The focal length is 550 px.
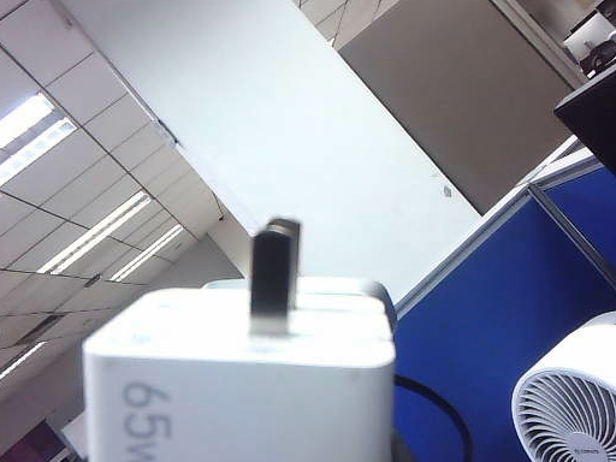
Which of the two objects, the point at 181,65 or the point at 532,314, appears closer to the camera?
the point at 532,314

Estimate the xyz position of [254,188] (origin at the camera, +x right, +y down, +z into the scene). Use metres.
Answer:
(-0.183, -0.146, 1.858)

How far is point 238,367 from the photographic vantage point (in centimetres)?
7.7

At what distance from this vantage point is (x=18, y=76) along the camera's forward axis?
8.022ft

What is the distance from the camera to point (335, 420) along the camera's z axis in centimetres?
7.8

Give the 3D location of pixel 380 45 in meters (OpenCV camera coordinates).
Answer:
(0.267, -0.682, 2.001)

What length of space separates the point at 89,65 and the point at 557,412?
272.5cm

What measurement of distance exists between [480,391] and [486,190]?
129.2 cm

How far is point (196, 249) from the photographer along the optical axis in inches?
221.68

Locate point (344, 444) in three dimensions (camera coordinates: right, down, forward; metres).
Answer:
(0.005, 0.030, 0.079)

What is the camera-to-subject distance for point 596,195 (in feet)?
2.217

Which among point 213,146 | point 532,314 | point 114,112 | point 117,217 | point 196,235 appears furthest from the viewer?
point 196,235

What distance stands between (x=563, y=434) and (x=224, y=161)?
1453 mm

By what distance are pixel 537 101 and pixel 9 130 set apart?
2.395m

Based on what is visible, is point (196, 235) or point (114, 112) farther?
point (196, 235)

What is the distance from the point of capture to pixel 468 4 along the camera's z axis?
200.2 centimetres

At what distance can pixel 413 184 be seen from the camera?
6.246 feet

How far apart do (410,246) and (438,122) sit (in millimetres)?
456

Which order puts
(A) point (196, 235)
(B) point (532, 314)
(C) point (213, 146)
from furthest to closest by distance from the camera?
1. (A) point (196, 235)
2. (C) point (213, 146)
3. (B) point (532, 314)

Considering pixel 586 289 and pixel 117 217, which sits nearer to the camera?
pixel 586 289

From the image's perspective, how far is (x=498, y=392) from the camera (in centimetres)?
71.9

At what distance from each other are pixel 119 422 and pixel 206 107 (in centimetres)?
188.4

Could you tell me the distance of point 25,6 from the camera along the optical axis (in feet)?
7.124
